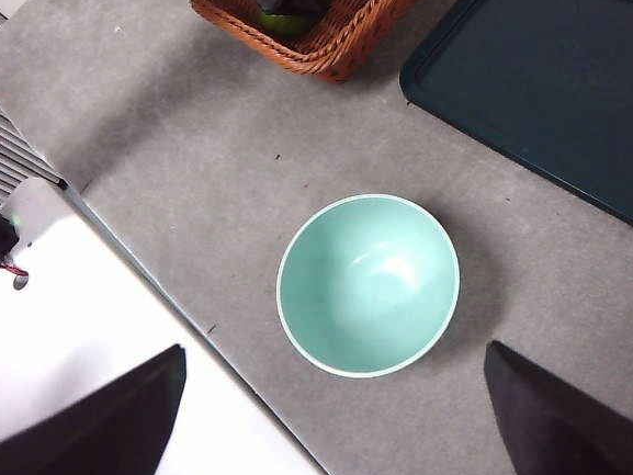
* **the teal bowl at [369, 284] behind point [461, 454] (depth):** 5.5 centimeters.
* **range to point [268, 464]:** 35.0 centimeters.
* **depth reading for point [564, 194]:** 33.8 centimeters.
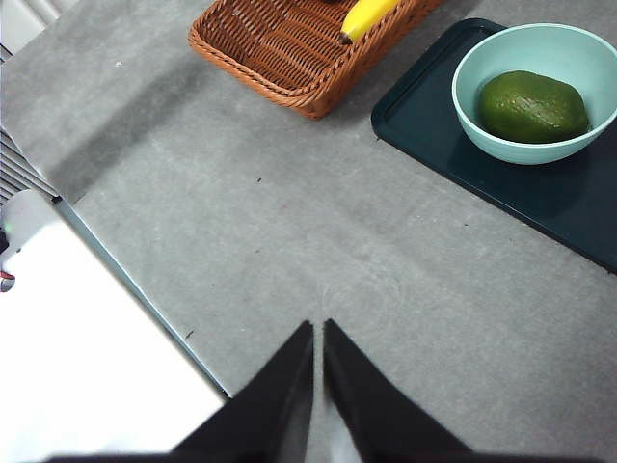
* **point [285, 181] behind point [535, 92] (depth):** 9.5 centimeters.
* **range to the avocado at [533, 105]:** 32.2 centimeters.
* **depth reading for point [571, 205]:** 33.4 centimeters.
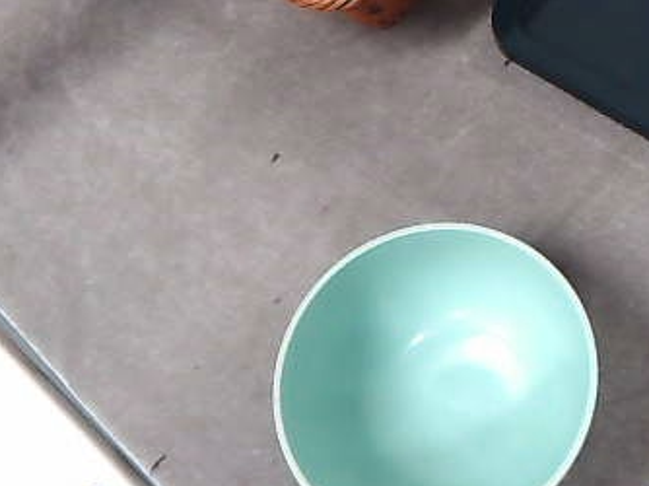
* **point [105, 115] behind point [482, 67] (depth):** 8.2 centimeters.
* **range to the teal bowl at [436, 383]:** 35.9 centimeters.
* **depth reading for point [107, 45]:** 52.1 centimeters.
